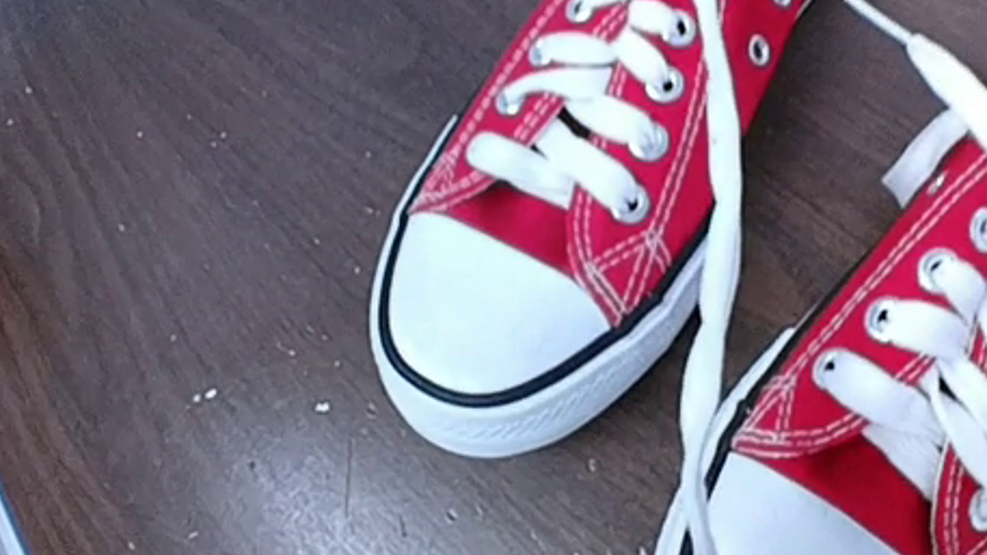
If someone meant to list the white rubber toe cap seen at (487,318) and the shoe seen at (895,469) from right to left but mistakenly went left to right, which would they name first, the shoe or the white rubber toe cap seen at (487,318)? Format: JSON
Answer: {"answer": "the white rubber toe cap"}
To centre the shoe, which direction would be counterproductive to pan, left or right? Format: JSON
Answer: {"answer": "left"}
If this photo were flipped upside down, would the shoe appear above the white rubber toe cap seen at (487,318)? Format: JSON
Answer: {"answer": "yes"}
